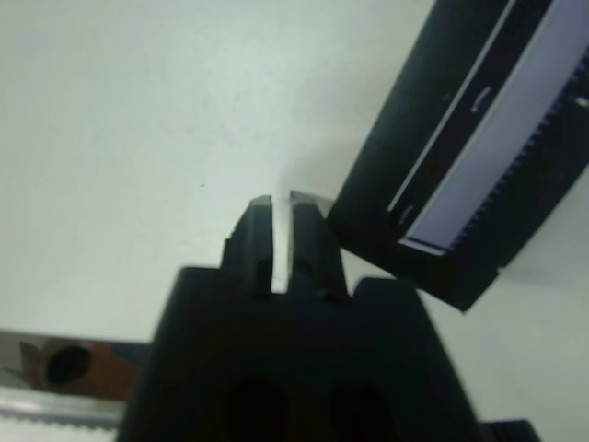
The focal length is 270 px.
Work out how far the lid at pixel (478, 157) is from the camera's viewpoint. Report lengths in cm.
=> approximately 8.0 centimetres
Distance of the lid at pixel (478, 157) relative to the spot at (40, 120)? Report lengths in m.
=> approximately 0.216 metres
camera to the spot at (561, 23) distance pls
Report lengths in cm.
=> approximately 6.5 centimetres
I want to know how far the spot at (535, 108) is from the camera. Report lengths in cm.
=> approximately 7.2 centimetres
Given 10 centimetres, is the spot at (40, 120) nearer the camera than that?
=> no
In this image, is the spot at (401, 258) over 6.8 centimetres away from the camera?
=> yes
